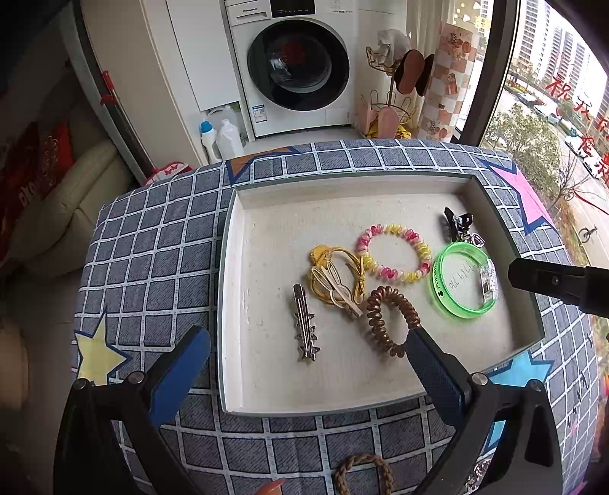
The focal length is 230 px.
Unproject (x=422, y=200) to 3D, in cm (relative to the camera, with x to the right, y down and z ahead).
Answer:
(13.7, -7.2, 24.9)

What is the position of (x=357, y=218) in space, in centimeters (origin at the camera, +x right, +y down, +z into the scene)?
(5.3, -4.4, 23.9)

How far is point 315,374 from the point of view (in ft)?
0.56

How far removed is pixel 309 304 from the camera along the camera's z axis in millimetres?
199

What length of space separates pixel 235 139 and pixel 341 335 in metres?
1.19

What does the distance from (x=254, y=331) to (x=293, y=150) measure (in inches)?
9.49

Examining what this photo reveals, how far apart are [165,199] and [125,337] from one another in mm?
196

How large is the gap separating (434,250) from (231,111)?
1293mm

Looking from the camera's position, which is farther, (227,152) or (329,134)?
(329,134)

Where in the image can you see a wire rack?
[390, 102]

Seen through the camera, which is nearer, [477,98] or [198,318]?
[198,318]

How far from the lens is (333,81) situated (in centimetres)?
80.7

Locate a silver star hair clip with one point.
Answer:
(305, 324)

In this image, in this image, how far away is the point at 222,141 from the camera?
3.359 feet

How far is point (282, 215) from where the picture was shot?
0.817 feet

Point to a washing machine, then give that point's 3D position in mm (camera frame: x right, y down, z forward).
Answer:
(297,64), at (-46, -903, 807)

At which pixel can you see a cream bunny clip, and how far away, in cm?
[334, 283], 19.5 cm

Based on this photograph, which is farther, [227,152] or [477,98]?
[227,152]

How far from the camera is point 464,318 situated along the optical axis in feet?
0.58

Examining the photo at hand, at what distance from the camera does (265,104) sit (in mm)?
1041

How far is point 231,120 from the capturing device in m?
1.09

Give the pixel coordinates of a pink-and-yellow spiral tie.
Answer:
(396,251)

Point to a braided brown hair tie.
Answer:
(363, 474)
